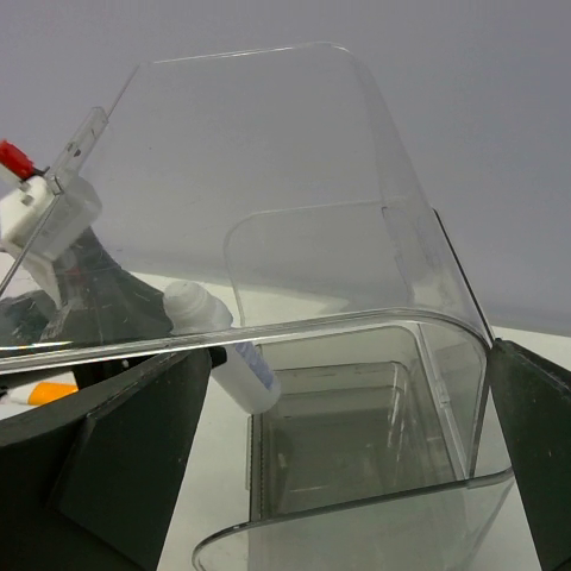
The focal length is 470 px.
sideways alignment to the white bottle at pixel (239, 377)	9.0 cm left
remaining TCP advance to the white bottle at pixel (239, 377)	11.7 cm
